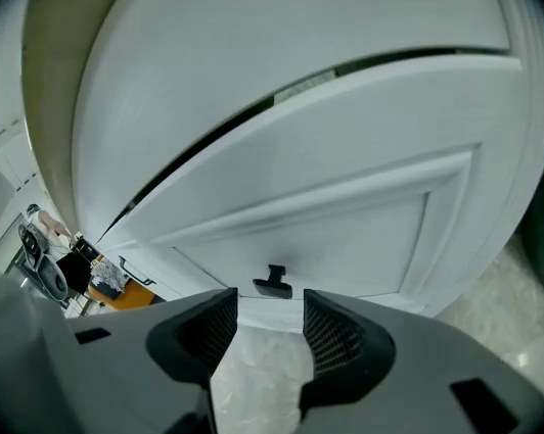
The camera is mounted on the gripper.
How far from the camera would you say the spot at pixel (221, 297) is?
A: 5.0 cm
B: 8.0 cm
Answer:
B: 8.0 cm
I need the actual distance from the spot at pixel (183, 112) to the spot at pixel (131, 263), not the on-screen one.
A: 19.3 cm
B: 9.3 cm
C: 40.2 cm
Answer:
C: 40.2 cm
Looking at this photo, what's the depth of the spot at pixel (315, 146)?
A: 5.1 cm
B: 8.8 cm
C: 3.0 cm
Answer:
A: 5.1 cm
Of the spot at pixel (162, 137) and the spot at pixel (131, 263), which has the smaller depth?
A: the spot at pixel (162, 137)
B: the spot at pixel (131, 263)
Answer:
A: the spot at pixel (162, 137)
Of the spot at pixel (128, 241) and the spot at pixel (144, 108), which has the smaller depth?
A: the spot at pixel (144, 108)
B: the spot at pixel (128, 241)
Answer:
A: the spot at pixel (144, 108)
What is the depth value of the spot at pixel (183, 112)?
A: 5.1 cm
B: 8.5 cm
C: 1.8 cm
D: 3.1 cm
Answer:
A: 5.1 cm
